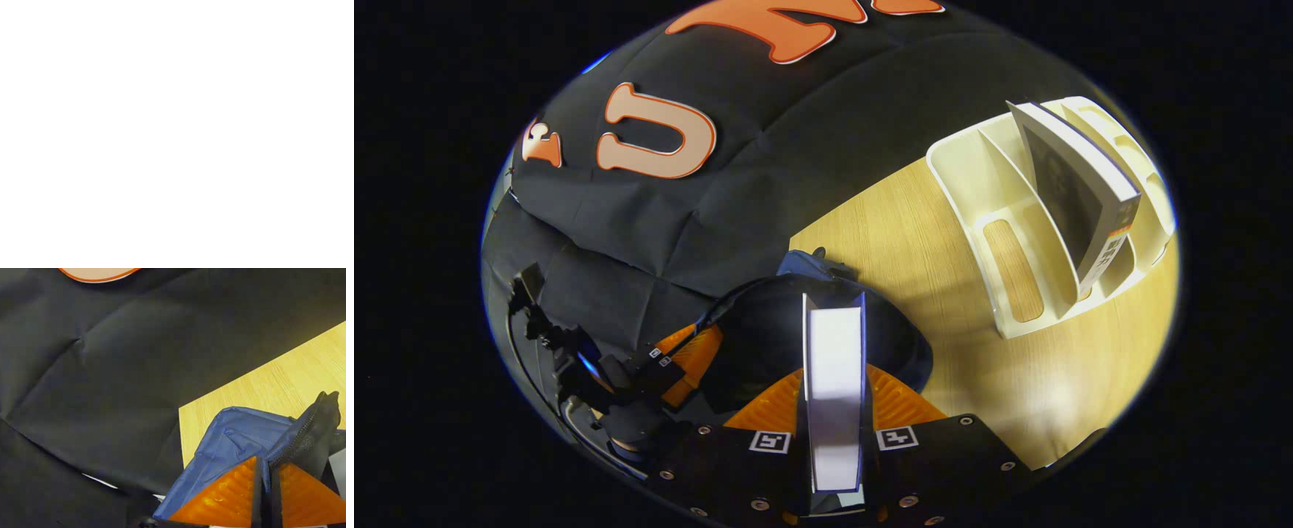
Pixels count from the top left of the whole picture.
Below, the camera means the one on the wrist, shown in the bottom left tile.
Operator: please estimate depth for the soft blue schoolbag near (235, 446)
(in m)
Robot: 0.382
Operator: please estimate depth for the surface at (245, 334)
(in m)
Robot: 0.518
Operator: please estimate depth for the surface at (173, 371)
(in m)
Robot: 0.597
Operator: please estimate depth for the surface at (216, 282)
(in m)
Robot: 0.412
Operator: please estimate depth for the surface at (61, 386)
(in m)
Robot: 0.535
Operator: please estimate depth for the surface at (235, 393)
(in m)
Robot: 0.613
